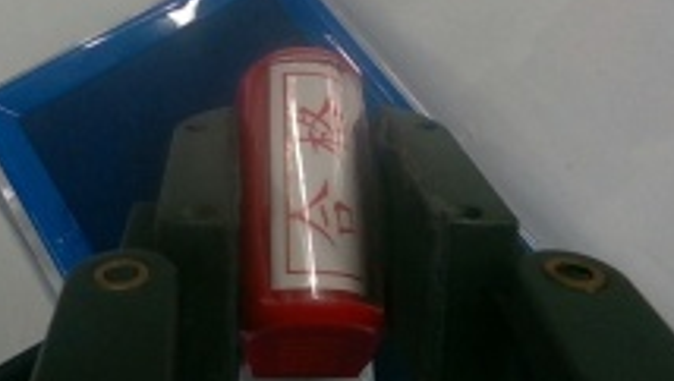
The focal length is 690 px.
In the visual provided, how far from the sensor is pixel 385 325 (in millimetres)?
89

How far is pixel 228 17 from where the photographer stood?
15.7 centimetres

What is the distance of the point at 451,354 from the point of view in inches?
3.08

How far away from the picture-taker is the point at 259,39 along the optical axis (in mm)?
157

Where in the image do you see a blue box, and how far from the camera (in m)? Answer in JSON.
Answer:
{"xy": [114, 130], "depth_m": 0.144}

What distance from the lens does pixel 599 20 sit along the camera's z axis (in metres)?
0.19

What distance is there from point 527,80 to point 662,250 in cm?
5.0

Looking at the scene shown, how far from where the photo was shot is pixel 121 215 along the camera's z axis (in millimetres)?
138

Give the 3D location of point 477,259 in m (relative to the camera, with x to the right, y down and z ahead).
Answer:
(0.014, 0.007, 0.076)

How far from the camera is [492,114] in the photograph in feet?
0.57

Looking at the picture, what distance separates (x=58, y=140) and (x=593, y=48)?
13.7cm

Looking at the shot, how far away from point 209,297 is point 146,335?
1.5 cm

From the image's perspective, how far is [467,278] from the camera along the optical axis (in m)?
0.08

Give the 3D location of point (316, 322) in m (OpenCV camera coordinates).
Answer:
(-0.003, 0.016, 0.084)

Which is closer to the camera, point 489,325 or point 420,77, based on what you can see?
point 489,325

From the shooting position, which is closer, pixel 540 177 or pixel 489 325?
pixel 489 325

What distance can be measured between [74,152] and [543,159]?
0.11 metres

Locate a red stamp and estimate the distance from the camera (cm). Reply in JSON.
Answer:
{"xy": [307, 203], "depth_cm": 8.8}

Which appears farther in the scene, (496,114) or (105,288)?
(496,114)
